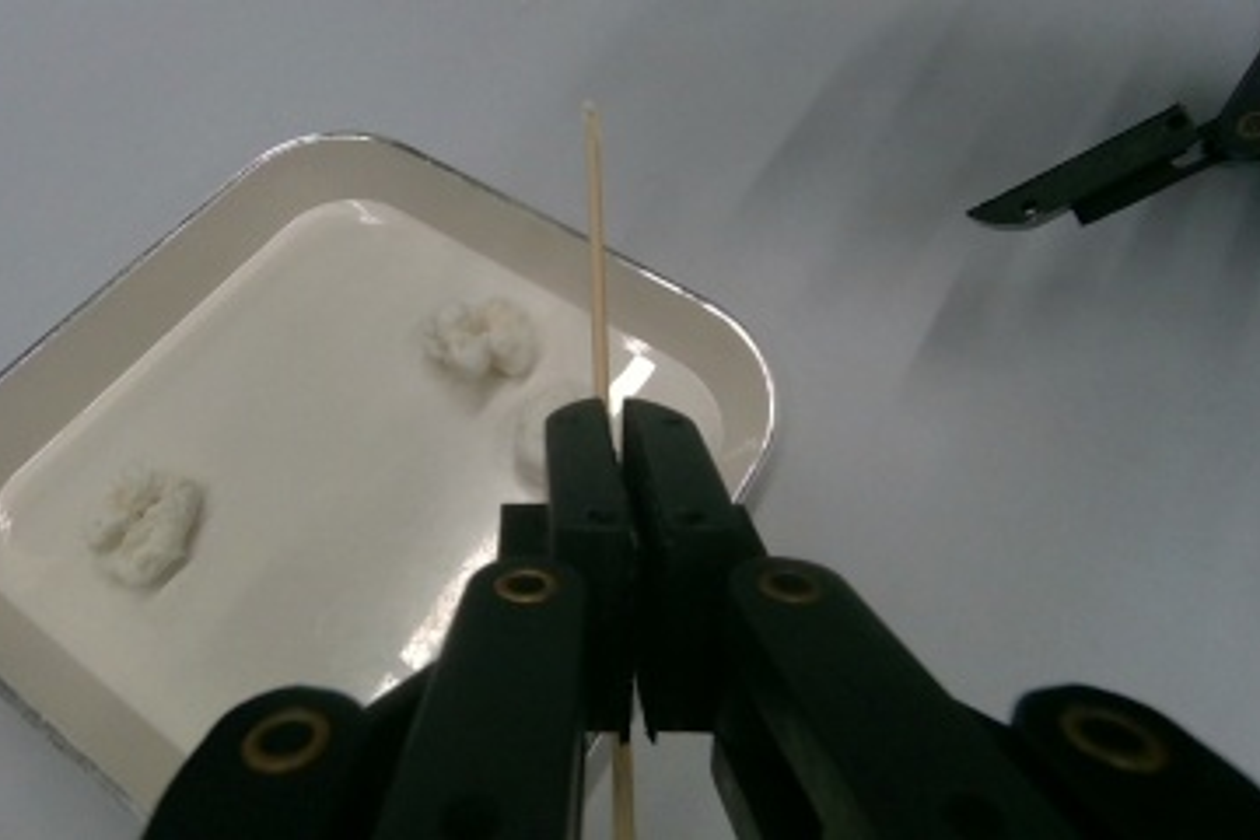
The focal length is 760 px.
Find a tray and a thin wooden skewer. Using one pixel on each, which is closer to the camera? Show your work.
Tray: at (239, 376), depth ≈ 18.9 cm
Thin wooden skewer: at (589, 113), depth ≈ 22.8 cm
Compare the depths: 18.9 < 22.8
Closer: tray
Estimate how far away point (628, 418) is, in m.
0.100
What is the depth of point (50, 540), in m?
0.168
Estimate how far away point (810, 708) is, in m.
0.056
